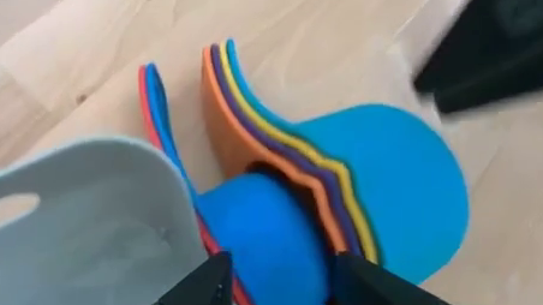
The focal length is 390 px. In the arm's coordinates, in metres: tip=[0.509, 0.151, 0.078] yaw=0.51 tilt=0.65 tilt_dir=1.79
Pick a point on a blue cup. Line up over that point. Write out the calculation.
Blue cup: at (267, 250)
Going straight down, the gripper lands at: (271, 282)
Error right in the image ≈ -0.001 m
Error up in the image ≈ 0.010 m
Image right, in the arm's axes = (cos(yaw), sin(yaw)) = (cos(0.51), sin(0.51)) = (0.873, 0.488)
Image up, in the arm's axes = (-sin(yaw), cos(yaw)) = (-0.488, 0.873)
Move = error right × image right + error up × image up = -0.001 × (0.873, 0.488) + 0.010 × (-0.488, 0.873) = (-0.006, 0.008) m
Target = tip + move = (0.509, 0.151) + (-0.006, 0.008) = (0.503, 0.159) m
Length of the move = √((-0.006)² + 0.008²) = 0.010 m
Already lined up (within 0.02 m)? 0.010 < 0.02, so yes
